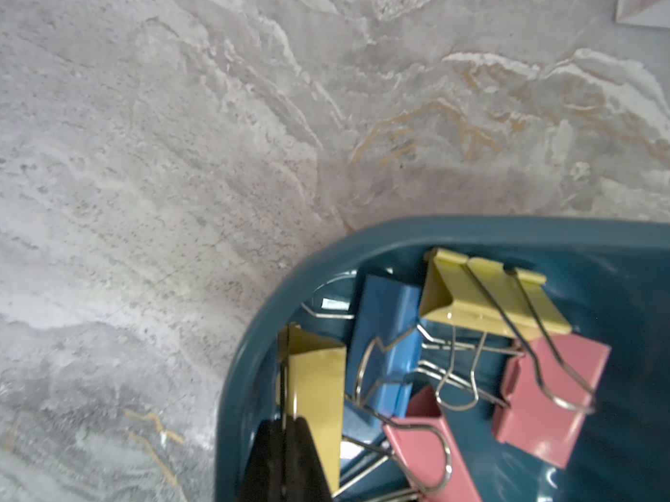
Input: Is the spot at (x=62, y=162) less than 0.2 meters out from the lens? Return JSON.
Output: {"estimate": true}
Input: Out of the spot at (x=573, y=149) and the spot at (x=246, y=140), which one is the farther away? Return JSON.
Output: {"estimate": "spot at (x=573, y=149)"}
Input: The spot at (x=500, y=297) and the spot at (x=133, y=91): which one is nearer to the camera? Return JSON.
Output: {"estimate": "spot at (x=133, y=91)"}
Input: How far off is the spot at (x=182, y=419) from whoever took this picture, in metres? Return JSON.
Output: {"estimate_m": 0.129}
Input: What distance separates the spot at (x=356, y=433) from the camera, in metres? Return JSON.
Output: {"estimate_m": 0.141}
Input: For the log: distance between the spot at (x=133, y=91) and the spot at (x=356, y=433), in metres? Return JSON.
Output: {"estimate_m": 0.155}
